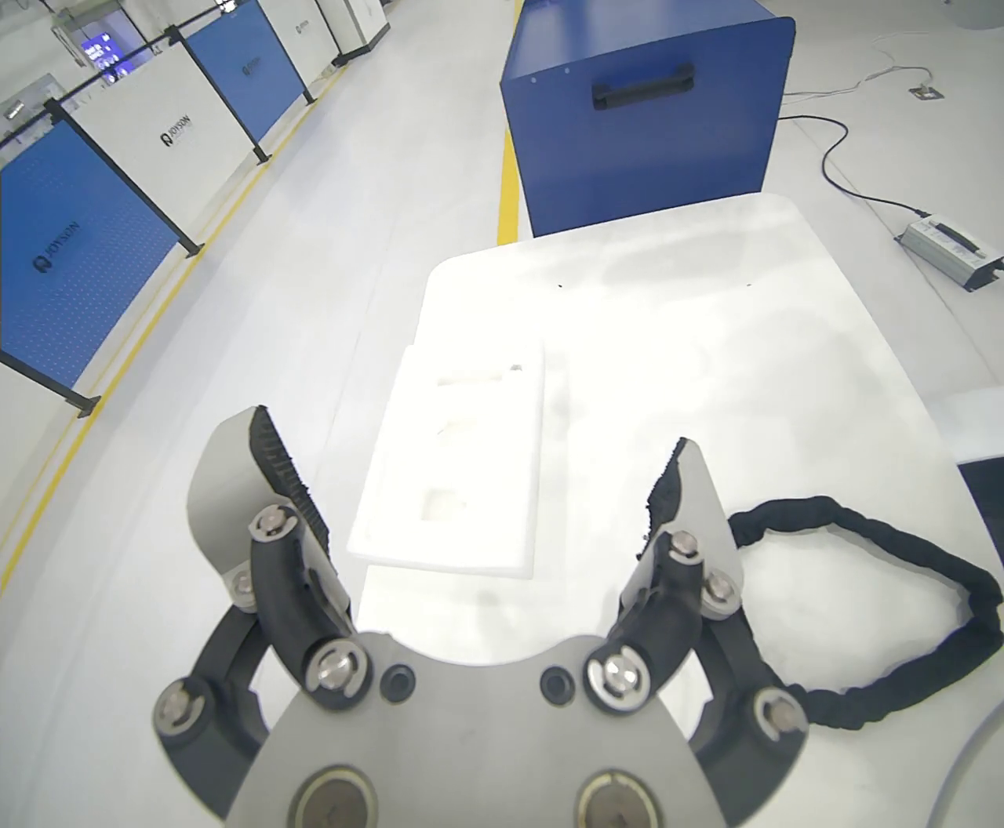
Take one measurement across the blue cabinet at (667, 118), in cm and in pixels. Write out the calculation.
Physical span: about 41.1 cm
Edge pixels: (507, 118), (777, 118)
Span in the image = 777 - 507 = 270 px
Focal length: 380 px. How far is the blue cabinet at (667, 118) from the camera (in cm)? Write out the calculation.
Distance from the camera = focal length * physical span / span in the image = 380 * 41.1 / 270 = 57.8 cm
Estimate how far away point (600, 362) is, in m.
0.492
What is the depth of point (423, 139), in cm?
258.7
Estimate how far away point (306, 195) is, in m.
2.705
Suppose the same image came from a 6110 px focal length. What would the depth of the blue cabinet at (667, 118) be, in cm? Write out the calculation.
Distance from the camera = focal length * physical span / span in the image = 6110 * 41.1 / 270 = 930.1 cm
